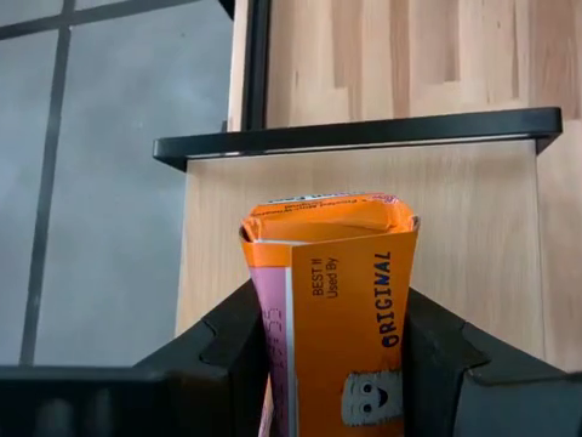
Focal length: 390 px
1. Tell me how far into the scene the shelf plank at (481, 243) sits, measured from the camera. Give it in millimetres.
About 192 mm.
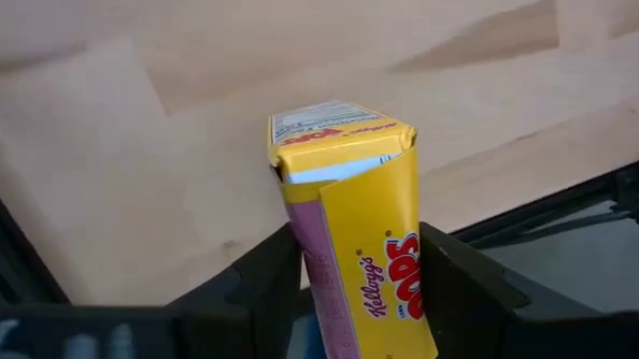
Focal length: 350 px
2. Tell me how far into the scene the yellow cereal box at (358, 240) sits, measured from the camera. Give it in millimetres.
About 85 mm.
